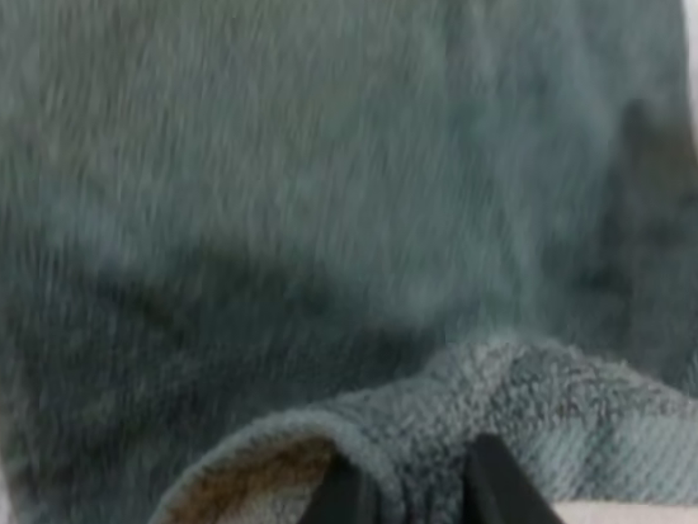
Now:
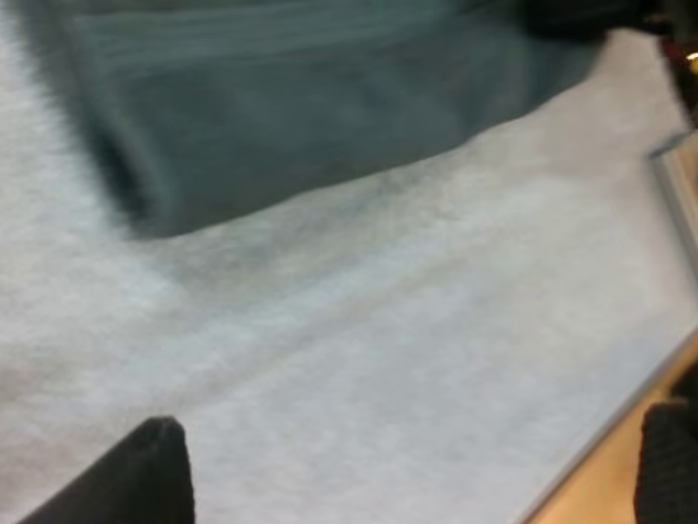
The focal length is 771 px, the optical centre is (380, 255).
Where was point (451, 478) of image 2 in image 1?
out of view
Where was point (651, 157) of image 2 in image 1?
out of view
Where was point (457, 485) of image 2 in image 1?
out of view
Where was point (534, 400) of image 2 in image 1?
out of view
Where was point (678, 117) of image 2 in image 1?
out of view
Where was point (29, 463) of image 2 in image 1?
out of view
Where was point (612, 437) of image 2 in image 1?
out of view
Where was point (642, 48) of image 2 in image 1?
out of view
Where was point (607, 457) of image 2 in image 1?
out of view
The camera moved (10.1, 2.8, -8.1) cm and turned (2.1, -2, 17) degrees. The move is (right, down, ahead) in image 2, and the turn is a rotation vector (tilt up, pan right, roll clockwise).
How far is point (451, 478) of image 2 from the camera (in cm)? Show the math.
In image 1: out of view, so can't triangulate
Estimated depth ≈ 37.6 cm
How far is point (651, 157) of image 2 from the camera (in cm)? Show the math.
In image 1: out of view, so can't triangulate
Estimated depth ≈ 57.6 cm
